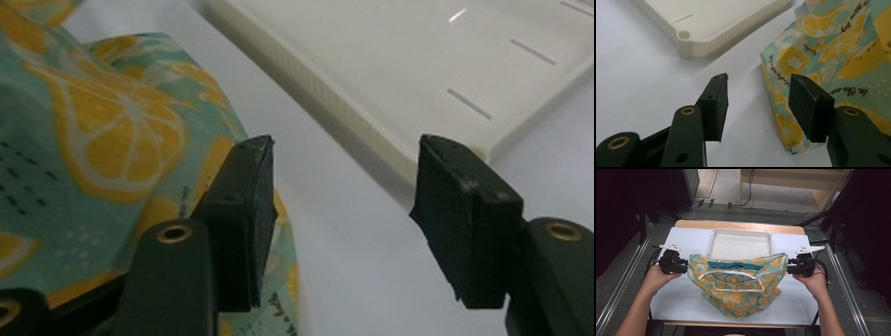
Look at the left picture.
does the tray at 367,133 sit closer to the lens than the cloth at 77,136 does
no
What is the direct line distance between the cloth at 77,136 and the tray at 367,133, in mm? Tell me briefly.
The real-world distance between the cloth at 77,136 and the tray at 367,133 is approximately 167 mm.
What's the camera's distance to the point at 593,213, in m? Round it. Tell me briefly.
From where the picture was taken, the point at 593,213 is about 0.20 m away.
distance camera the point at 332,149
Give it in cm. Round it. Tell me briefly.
The point at 332,149 has a depth from the camera of 26 cm.
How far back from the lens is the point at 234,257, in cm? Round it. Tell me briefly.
Looking through the camera, the point at 234,257 is about 8 cm away.
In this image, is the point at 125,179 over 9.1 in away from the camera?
no
